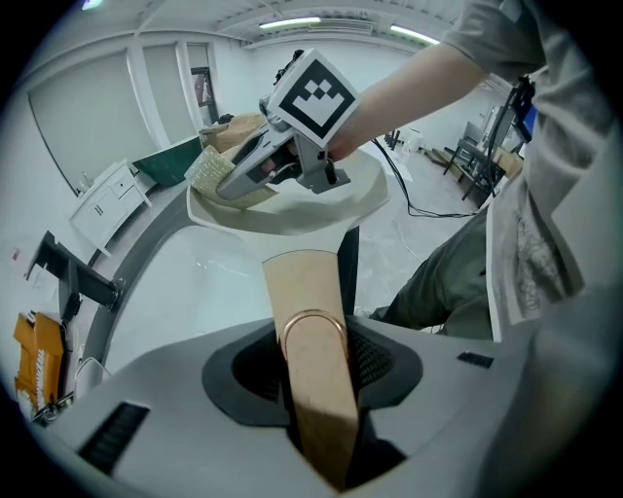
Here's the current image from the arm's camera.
In camera coordinates, the scrubber seen at x=210, y=166 has a depth of 15 centimeters.
Point x=182, y=253 is at a depth of 24 centimeters.
The straight-line distance between point x=182, y=253 and the scrubber seen at x=210, y=166 is 20 centimeters.
In camera coordinates, point x=251, y=201 has a depth of 21 centimeters.
The camera is separated from point x=267, y=179 by 16 centimeters.
